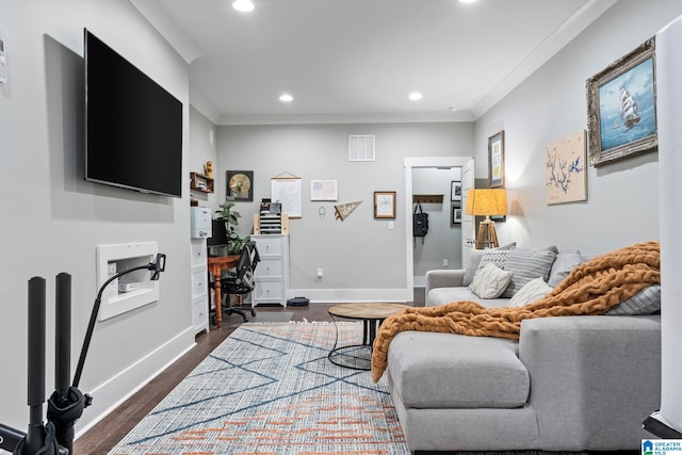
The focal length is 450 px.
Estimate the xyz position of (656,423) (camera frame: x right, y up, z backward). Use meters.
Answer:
(0.49, -0.30, -0.69)

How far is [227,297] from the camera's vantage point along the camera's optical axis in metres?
5.59

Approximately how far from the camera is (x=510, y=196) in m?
4.79

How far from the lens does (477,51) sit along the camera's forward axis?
13.2 ft

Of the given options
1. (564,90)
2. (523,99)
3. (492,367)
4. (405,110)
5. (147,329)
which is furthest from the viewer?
(405,110)

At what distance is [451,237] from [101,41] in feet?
21.9

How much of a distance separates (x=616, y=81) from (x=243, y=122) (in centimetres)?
463

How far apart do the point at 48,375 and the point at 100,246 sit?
703 millimetres

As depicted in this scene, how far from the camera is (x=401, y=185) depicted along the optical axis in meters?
6.29

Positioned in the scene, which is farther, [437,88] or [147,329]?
[437,88]

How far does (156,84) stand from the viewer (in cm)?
301

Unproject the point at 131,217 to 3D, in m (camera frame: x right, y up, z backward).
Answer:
(-1.31, 0.06, -2.79)

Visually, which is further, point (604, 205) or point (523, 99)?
point (523, 99)

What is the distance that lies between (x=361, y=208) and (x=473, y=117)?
199cm

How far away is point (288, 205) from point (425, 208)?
2.97m

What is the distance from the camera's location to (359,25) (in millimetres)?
3463

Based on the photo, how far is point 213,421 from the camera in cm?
230

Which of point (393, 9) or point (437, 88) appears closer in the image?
point (393, 9)

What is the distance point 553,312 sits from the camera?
6.68 feet

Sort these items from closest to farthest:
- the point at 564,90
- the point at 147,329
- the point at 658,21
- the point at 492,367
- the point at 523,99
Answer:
the point at 492,367 < the point at 658,21 < the point at 147,329 < the point at 564,90 < the point at 523,99

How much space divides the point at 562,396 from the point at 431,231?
6343 mm

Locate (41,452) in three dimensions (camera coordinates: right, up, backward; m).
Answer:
(-0.34, -0.25, -0.50)

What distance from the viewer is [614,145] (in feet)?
9.61
